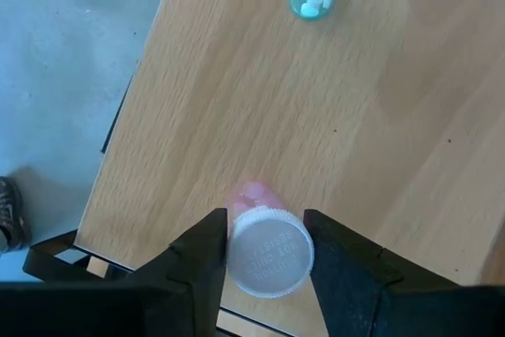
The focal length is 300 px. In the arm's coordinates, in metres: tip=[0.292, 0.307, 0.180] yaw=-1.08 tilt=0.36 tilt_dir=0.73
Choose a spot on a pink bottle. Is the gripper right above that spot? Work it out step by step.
Pink bottle: at (268, 252)
Spot straight below the gripper: (271, 224)
Offset right in the image: about 0.000 m
Offset up in the image: about -0.004 m
Image right, in the arm's axes = (cos(yaw), sin(yaw)) = (cos(-1.08), sin(-1.08)) = (0.471, -0.882)
Image up, in the arm's axes = (-sin(yaw), cos(yaw)) = (0.882, 0.471)
Move = offset right * image right + offset up * image up = 0.000 * (0.471, -0.882) + (-0.004) * (0.882, 0.471) = (-0.004, -0.002) m
Goal = tip + move = (0.292, 0.307) + (-0.004, -0.002) = (0.288, 0.305) m
Length of the move = sqrt((-0.004)^2 + (-0.002)^2) = 0.004 m
Lined up (within 0.02 m)? 0.004 < 0.02, so yes
